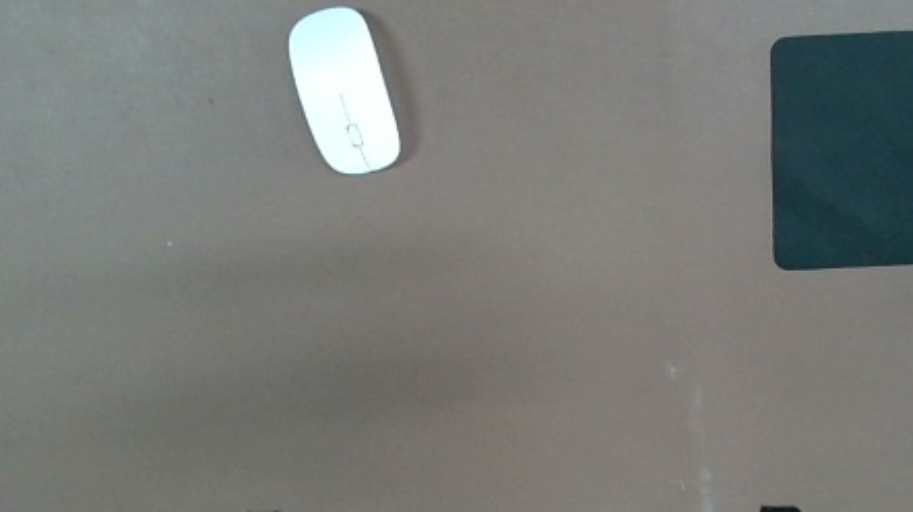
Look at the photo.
the white mouse @ (333, 52) grip opening (m) = 0.057
object length the white mouse @ (333, 52) (m) = 0.112
camera depth of the white mouse @ (333, 52) (m) = 0.538
